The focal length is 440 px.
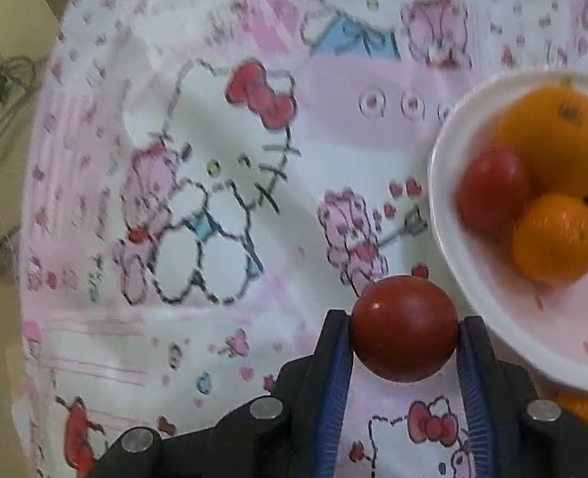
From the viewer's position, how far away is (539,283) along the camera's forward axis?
0.596 feet

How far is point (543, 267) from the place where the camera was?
164mm

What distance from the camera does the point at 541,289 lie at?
0.593 feet

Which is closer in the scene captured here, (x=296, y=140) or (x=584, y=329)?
(x=584, y=329)

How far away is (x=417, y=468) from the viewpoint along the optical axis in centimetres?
16.3

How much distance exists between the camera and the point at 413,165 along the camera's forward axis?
0.21 metres

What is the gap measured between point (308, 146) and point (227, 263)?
0.229 ft

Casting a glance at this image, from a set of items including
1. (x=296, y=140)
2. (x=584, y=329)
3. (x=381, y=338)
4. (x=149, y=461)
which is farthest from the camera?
(x=296, y=140)

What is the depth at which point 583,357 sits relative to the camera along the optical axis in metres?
0.15

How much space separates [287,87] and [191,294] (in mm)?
119

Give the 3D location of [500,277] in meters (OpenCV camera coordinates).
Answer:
(0.094, 0.019, 0.183)

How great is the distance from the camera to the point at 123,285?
0.670 feet

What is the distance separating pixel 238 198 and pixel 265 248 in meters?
0.03

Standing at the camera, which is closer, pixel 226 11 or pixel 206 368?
pixel 206 368

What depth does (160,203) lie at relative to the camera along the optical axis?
210mm

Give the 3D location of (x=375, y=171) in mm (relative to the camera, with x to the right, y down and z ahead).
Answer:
(40, -34, 211)

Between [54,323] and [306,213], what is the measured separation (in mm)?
172

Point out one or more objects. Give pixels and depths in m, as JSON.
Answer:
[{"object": "pink Hello Kitty cloth", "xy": [231, 161], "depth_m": 0.215}, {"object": "red tomato", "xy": [404, 330], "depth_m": 0.108}]
